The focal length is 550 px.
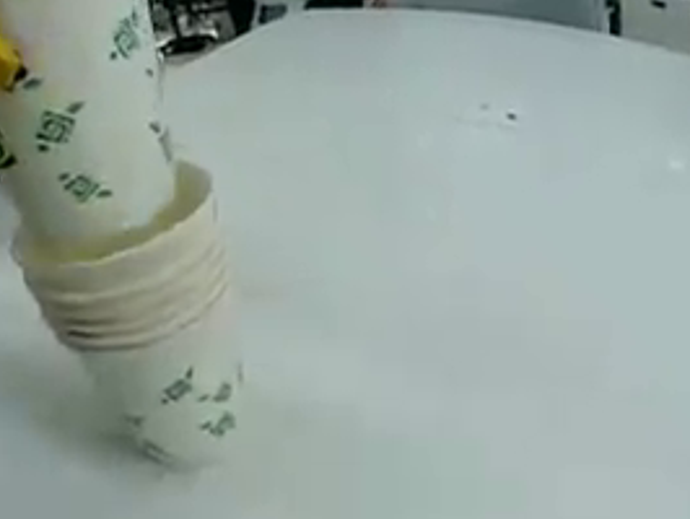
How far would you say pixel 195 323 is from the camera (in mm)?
177

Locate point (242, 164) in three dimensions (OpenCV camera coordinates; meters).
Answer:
(-0.087, -0.085, 0.475)

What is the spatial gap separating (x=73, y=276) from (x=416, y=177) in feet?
1.064

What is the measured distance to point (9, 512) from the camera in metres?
0.194

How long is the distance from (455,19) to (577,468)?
944mm

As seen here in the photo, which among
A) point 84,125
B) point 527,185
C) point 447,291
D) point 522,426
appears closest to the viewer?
point 84,125

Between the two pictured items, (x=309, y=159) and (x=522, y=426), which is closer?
(x=522, y=426)

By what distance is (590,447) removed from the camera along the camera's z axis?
222 millimetres

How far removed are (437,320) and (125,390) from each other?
0.173 metres

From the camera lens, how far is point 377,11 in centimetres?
107.3

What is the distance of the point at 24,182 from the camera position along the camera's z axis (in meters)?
0.135

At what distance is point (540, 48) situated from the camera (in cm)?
79.3

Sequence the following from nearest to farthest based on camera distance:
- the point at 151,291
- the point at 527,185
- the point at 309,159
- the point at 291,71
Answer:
the point at 151,291 → the point at 527,185 → the point at 309,159 → the point at 291,71

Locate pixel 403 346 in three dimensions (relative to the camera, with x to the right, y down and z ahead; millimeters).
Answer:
(31, 43, 279)

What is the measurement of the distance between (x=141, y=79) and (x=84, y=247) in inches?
2.13

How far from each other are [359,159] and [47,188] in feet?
1.138

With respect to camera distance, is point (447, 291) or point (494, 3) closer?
point (447, 291)

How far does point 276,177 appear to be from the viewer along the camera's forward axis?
44.8 cm

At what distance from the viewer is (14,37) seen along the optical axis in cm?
11.2

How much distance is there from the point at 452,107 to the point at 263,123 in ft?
0.664

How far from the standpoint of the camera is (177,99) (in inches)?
26.83

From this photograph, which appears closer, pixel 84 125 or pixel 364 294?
pixel 84 125

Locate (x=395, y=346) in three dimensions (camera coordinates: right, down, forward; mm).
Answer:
(27, 43, 279)
